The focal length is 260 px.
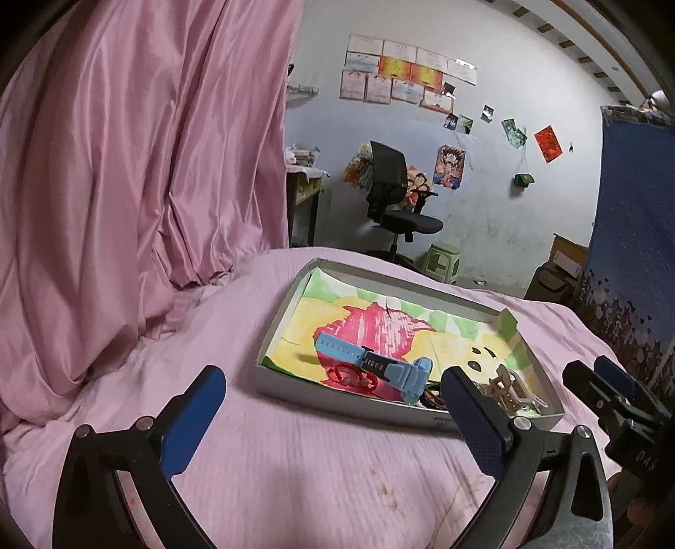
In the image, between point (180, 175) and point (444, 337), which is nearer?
point (444, 337)

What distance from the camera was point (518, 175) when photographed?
5.698 feet

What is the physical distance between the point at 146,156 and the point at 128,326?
31.9 cm

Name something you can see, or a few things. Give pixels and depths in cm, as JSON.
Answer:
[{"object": "blue watch", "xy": [371, 365], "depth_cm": 23.0}]

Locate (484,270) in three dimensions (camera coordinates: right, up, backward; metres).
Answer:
(1.464, 0.225, -2.199)

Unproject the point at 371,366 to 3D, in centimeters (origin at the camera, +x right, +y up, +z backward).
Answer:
(3.5, -6.6, -23.0)

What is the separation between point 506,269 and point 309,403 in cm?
265.0

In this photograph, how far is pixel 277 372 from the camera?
0.186 m

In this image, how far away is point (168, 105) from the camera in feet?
1.079

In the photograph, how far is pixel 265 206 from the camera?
2.952 ft

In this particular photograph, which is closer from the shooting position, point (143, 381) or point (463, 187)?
point (143, 381)

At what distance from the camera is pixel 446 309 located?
0.412 meters

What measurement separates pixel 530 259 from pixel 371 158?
6.181 ft

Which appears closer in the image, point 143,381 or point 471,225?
point 143,381

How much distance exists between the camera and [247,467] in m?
0.137

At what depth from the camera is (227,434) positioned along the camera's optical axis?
0.518ft

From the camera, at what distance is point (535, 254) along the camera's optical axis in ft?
6.747

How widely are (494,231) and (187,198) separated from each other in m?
2.386
